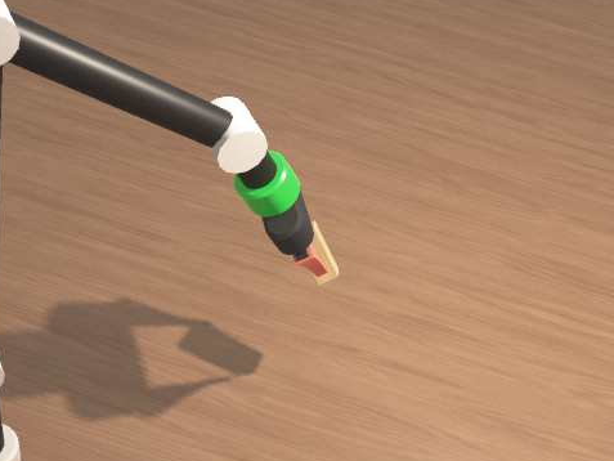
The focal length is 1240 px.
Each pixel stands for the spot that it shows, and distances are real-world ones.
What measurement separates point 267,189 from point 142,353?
15.05 inches

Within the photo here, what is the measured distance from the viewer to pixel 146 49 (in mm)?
2051

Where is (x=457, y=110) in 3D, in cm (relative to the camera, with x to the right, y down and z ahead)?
(24.4, -19.5, 199.4)

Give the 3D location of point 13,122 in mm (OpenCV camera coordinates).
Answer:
(-440, -162, 1891)

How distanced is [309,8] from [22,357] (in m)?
0.895

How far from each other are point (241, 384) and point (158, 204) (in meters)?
0.349

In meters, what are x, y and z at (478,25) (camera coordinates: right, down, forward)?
(0.303, -0.364, 2.178)

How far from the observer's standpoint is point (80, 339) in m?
1.591

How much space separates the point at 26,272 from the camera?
5.477ft

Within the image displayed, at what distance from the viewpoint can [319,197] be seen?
5.961 feet

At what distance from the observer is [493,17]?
2200mm

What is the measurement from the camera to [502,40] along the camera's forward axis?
2.148 metres

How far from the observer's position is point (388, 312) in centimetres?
166.0

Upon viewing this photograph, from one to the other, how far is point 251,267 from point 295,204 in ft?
1.269

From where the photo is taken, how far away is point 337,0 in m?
2.200

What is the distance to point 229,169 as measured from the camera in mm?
1250
